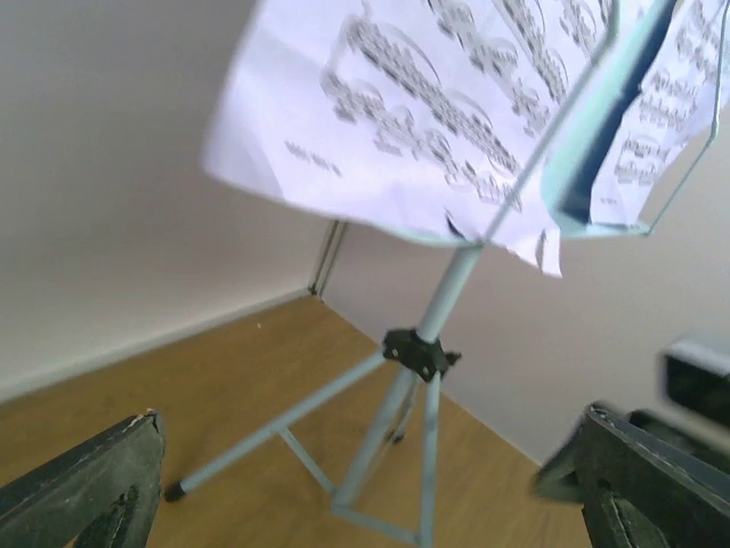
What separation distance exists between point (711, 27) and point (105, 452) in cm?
45.0

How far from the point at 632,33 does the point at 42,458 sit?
2.108 feet

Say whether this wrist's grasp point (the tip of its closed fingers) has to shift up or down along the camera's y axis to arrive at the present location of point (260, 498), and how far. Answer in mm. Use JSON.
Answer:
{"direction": "down", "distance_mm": 226}

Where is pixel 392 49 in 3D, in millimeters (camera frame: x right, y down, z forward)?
(10, -81, 157)

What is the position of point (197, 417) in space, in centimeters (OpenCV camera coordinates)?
(-22.0, 18.4, 59.1)

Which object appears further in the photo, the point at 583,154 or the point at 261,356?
the point at 261,356

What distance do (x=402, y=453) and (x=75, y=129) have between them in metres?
0.582

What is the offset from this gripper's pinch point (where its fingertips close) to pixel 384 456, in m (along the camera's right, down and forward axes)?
(0.031, 0.223, 0.554)

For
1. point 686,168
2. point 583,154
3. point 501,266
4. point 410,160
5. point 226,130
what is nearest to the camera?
point 226,130

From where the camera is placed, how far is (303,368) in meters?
0.750

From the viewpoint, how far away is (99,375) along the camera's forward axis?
1.943 ft

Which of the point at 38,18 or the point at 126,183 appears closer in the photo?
the point at 38,18

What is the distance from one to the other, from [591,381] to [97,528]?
2.583 feet

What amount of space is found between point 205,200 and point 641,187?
53.0cm

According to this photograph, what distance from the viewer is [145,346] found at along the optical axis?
26.17 inches

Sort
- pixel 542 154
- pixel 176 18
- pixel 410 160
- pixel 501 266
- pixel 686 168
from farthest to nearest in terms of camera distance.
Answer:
pixel 501 266
pixel 686 168
pixel 176 18
pixel 542 154
pixel 410 160

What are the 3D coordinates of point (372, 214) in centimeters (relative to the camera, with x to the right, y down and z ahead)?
(0.3, -2.5, 17.0)

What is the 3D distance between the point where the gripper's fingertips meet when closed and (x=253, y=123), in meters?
0.094

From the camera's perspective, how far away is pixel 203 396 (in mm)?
624

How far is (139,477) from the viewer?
8.5cm

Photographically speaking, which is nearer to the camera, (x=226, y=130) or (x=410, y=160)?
(x=226, y=130)

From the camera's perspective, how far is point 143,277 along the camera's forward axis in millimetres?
618

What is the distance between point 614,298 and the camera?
69.0cm

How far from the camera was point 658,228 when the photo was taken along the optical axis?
64.1cm

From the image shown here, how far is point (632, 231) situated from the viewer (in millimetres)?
411

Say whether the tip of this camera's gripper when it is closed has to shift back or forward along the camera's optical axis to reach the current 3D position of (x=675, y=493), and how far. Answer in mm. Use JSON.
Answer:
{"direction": "back", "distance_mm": 32}

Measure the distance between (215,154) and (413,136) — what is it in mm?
84
